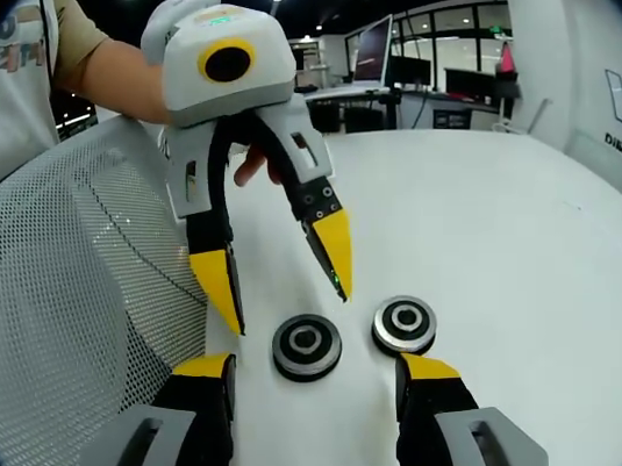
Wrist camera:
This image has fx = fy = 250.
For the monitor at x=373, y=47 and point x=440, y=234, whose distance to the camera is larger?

the monitor at x=373, y=47

